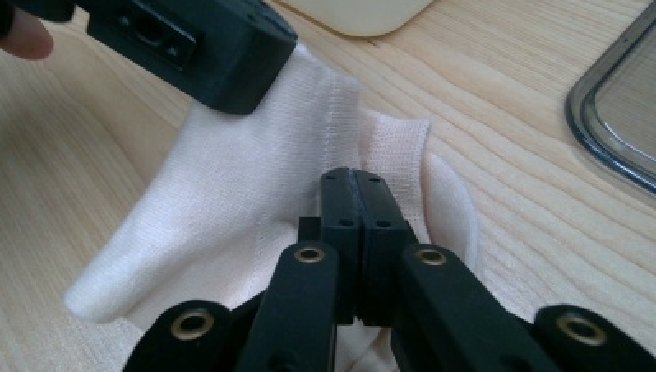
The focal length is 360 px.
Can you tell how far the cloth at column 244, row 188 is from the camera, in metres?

0.096 m.

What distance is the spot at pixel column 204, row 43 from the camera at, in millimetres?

76 mm.

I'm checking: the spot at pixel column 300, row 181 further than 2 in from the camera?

Yes.

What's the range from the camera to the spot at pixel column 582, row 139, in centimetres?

13.5 cm.

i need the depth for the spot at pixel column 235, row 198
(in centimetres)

9.5 cm.

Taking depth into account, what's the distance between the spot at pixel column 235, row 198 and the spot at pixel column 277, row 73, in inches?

1.4 in.

